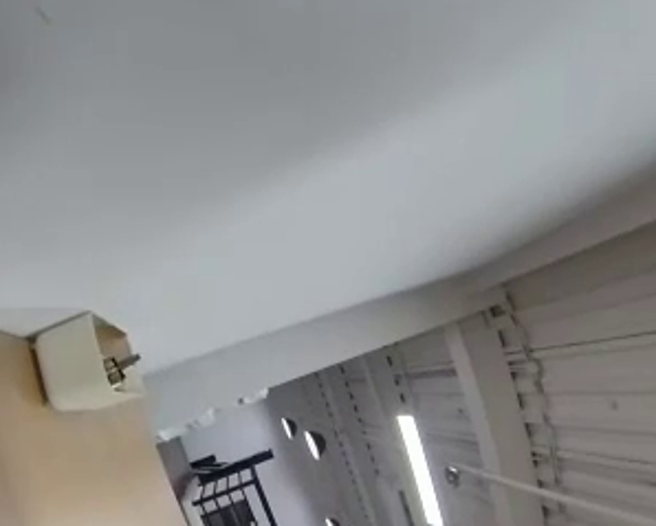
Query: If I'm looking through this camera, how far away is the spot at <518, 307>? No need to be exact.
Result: 82 in or so.
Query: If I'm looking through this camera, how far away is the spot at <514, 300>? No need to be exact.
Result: 83 in or so.
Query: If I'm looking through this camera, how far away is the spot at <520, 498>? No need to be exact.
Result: 81 in or so.
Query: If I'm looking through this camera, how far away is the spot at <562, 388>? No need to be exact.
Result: 71 in or so.
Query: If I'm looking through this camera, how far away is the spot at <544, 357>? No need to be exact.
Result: 76 in or so.
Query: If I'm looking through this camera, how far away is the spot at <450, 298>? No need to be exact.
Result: 66 in or so.
